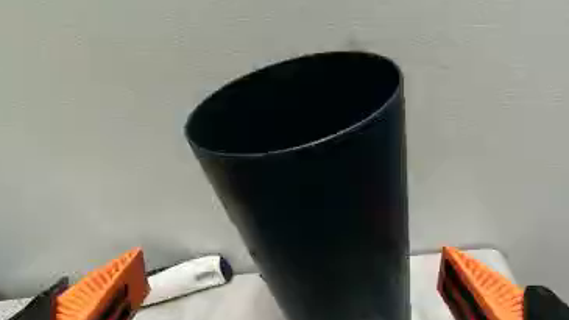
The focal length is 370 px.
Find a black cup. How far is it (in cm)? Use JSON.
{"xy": [303, 206], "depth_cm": 13.2}
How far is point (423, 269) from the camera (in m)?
0.268
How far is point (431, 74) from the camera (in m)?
0.201
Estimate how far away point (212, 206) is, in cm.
27.3
